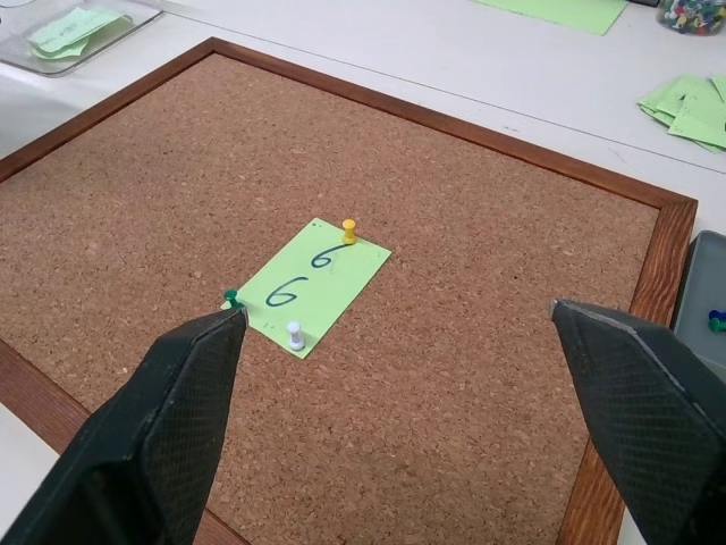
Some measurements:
Prompt: Could you estimate how far the yellow pushpin at column 349, row 233 is from the camera in mm?
Response: 244

Prompt: At what distance from the camera does the dark green pushpin at column 230, row 298 appear in mm?
Response: 218

Prompt: what is distance of point column 459, row 241 to the camera
In mm, please.
Response: 249

Prompt: How far off is point column 221, row 368 from whoever took this picture in mm?
Response: 85

Prompt: How much more remote from the camera is point column 643, row 165 than point column 445, row 285 in mm?
Response: 75

